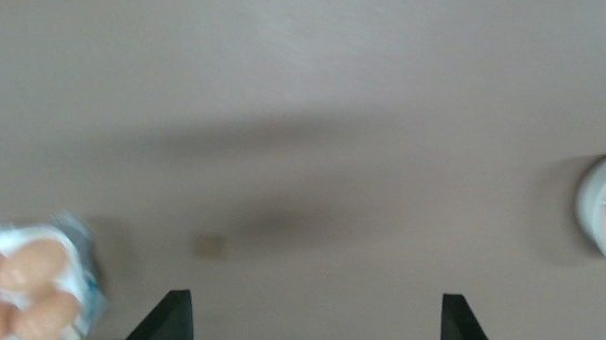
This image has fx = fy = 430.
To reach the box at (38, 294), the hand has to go left.
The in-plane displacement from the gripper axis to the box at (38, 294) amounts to 23.8 centimetres left and 7.9 centimetres down.
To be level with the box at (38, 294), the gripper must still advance 17.1 centimetres.
